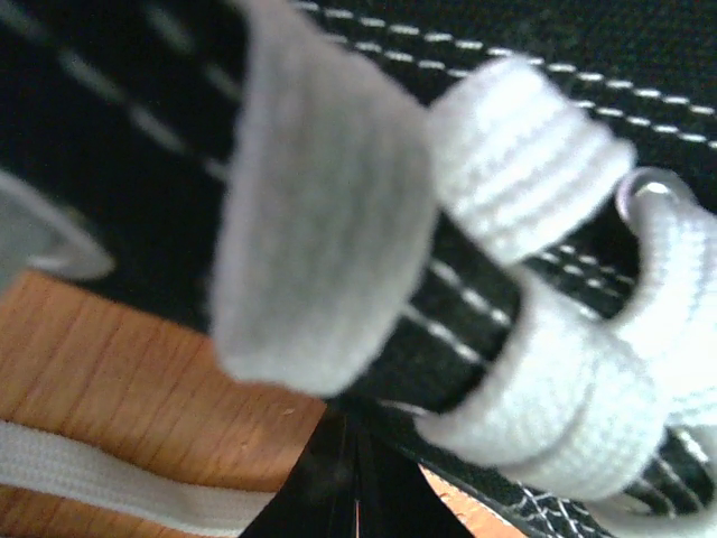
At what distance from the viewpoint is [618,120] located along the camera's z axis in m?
0.07

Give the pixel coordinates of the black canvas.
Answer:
[538,45]

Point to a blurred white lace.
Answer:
(325, 224)

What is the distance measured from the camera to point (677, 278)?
0.218ft

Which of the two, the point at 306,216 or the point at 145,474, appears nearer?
the point at 306,216

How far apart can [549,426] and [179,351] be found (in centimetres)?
6.6

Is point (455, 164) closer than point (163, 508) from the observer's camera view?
Yes

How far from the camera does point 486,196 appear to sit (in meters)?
0.07

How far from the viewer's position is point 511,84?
0.220ft

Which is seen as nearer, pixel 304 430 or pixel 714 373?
pixel 714 373

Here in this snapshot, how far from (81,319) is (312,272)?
0.05 m

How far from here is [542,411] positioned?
6.1 cm

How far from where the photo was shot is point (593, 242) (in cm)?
7.2

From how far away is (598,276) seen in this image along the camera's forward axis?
7.1cm

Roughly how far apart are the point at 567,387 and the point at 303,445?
0.190 ft

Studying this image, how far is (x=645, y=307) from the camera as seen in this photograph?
66 millimetres

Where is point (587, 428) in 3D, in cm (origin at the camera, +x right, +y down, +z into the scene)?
(3.4, 2.3, 6.3)

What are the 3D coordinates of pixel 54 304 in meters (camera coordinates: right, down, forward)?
(-0.054, 0.006, 0.078)

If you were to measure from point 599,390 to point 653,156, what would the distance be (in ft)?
0.14
